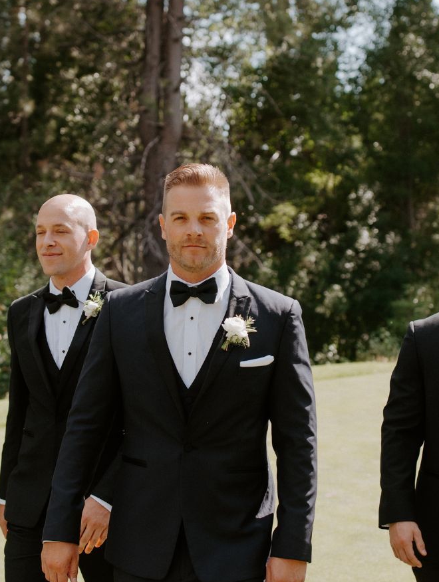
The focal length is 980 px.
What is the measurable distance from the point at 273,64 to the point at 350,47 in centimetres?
266

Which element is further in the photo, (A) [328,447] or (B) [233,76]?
(B) [233,76]

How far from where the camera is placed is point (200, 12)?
20891mm

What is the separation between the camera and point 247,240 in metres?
24.9

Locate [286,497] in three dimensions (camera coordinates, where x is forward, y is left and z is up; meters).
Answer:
(3.06, -0.21, -0.65)

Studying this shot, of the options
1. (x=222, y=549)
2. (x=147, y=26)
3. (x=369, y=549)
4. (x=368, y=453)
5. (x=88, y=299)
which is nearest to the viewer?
(x=222, y=549)

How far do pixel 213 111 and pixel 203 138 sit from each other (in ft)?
7.82

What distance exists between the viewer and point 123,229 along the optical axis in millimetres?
20491

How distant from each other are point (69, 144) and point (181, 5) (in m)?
6.12

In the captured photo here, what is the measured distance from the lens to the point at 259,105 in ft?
81.6

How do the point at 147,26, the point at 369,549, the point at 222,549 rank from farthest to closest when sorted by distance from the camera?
the point at 147,26
the point at 369,549
the point at 222,549

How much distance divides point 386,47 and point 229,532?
2382 cm

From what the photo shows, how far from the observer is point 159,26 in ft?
66.7

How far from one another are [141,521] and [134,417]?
0.33 metres

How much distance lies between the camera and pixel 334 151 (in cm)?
2521

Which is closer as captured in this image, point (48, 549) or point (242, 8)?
point (48, 549)

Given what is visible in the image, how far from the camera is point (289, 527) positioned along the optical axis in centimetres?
301

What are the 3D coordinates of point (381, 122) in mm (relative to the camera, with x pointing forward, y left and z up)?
(25555, -4203, 4373)

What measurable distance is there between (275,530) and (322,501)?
174 inches

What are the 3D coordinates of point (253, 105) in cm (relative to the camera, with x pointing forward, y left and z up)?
(2470, -84, 465)

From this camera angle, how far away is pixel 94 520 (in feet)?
10.3

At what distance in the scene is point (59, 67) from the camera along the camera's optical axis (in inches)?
962
